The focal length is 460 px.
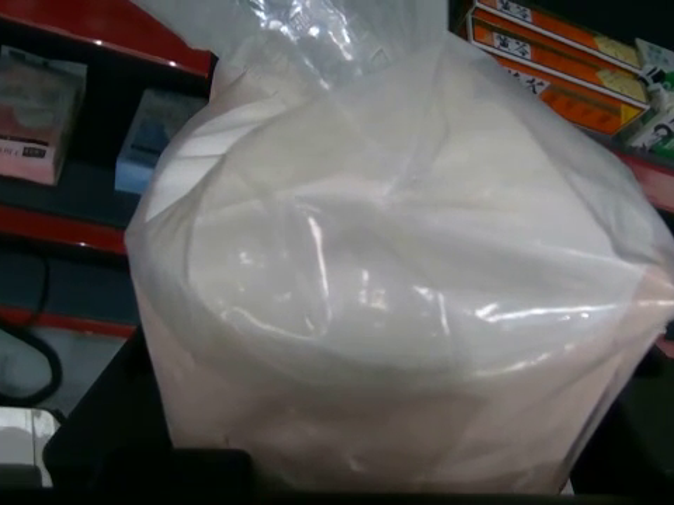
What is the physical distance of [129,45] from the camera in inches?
13.85

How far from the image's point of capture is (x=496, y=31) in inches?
14.81

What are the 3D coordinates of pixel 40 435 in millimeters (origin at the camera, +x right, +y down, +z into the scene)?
(-527, 325, 809)

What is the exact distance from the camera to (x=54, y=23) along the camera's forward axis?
0.34 metres

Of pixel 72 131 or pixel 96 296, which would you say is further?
pixel 96 296

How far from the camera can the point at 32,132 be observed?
2.157 ft

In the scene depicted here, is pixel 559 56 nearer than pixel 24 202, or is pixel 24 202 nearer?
pixel 559 56

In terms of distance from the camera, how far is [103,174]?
697mm

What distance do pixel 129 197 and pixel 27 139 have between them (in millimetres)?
154

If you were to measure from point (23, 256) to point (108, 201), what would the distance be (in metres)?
0.42

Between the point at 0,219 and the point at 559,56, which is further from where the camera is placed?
the point at 0,219

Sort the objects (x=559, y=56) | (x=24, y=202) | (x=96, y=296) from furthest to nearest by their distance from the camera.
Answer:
(x=96, y=296), (x=24, y=202), (x=559, y=56)

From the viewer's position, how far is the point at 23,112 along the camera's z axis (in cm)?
66.5

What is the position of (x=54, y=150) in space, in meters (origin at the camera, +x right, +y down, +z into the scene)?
(-0.406, -0.146, 0.655)

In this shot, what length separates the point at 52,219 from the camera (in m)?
0.66

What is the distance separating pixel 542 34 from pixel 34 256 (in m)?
1.01

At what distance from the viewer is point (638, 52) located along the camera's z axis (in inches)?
17.61

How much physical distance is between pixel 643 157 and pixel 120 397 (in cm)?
51.0

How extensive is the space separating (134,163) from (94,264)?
426 mm

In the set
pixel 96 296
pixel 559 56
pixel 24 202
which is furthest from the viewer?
pixel 96 296

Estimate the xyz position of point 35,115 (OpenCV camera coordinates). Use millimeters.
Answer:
(-441, -200, 668)

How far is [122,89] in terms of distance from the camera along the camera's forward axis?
2.435ft

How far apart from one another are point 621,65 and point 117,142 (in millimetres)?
676
